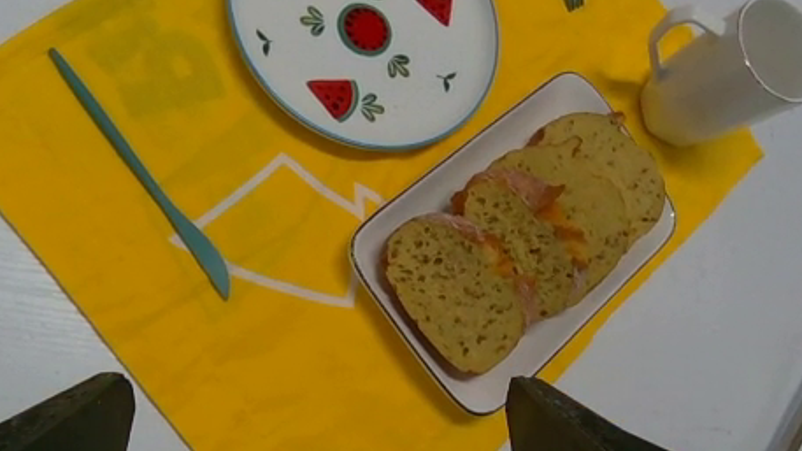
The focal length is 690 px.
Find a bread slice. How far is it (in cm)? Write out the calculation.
Location: (450, 272)
Edge pixels: (409, 222), (508, 351)
Apparent span = √((508 - 409)² + (351 - 222)²) = 163 px
Real span ≈ 10.6 cm
Distance = focal length × real span / apparent span = 690 × 10.6 / 163 = 44.9 cm
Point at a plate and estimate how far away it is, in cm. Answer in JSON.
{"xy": [364, 21], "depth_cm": 49.9}
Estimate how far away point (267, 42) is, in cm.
47.0
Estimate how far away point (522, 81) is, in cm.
54.0
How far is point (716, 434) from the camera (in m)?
0.559
